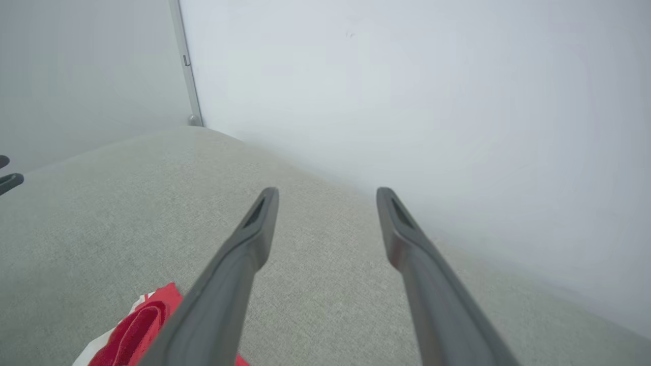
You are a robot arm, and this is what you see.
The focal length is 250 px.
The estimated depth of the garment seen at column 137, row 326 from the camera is 18.7 cm.
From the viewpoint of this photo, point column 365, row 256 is 33.9 cm away.
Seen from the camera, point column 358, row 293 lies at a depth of 29.2 cm.
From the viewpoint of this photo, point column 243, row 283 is 7.0 cm away.
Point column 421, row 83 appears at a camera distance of 48.5 cm.
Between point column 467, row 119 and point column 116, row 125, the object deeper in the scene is point column 116, row 125.
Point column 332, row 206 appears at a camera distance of 43.1 cm.
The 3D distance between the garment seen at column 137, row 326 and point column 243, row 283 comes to 19.0 cm.
